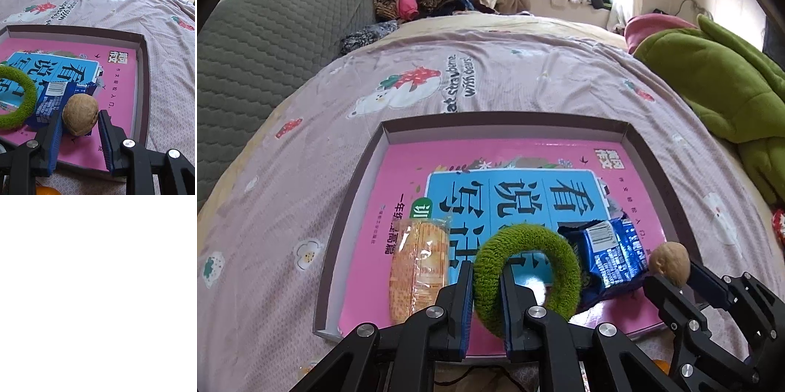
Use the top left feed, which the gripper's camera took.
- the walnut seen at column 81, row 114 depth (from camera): 11 cm
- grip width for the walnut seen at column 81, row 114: 3 cm
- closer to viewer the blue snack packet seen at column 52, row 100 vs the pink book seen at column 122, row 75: The blue snack packet
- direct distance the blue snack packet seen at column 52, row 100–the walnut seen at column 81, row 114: 6 cm
